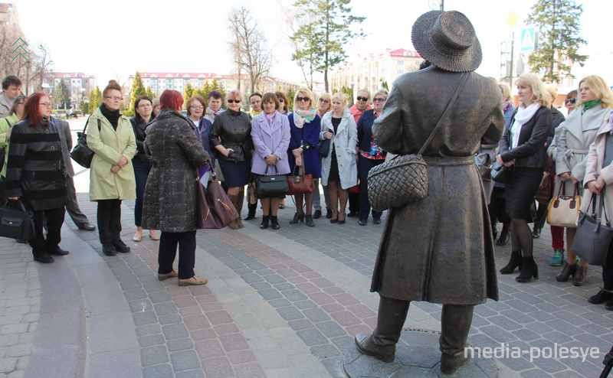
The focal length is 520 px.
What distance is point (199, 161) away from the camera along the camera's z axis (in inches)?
181

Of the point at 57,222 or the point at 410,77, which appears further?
the point at 57,222

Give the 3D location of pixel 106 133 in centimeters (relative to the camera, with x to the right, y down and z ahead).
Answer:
(-225, -63, 580)

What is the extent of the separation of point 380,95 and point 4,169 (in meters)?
4.90

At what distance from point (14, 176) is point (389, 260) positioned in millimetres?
4216

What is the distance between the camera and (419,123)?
2.75 m

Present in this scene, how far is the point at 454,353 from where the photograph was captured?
2.98m

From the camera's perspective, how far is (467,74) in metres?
2.77

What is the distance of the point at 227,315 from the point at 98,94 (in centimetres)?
6310

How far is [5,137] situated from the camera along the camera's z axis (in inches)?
232

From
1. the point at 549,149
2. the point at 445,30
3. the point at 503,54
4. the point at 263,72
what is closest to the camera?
the point at 445,30

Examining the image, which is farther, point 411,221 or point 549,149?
point 549,149

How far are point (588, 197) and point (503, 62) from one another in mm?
16770

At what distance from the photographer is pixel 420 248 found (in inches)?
110

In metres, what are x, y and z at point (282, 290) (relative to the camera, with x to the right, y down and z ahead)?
(-0.22, 0.94, 4.75)

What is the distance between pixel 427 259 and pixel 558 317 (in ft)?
6.66

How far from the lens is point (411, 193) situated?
2701 millimetres

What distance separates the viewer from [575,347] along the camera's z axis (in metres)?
3.59

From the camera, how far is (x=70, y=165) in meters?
6.78

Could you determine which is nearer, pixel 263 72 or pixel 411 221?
pixel 411 221

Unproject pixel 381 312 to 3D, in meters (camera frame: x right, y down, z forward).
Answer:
(0.44, 0.73, 3.04)

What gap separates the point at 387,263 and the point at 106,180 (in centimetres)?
397

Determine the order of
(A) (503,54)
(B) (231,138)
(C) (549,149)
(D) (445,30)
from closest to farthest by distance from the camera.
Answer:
(D) (445,30) < (C) (549,149) < (B) (231,138) < (A) (503,54)
